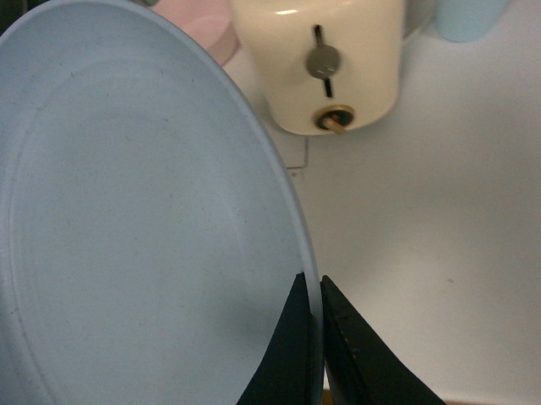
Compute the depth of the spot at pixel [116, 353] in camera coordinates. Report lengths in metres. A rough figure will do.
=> 0.15 m
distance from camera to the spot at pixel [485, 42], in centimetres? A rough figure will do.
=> 34 cm
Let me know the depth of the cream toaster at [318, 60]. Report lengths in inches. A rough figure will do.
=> 9 in
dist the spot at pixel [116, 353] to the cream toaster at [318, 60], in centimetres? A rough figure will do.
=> 21 cm
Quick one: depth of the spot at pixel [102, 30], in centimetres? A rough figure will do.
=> 13 cm
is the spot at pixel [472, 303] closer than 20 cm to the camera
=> no
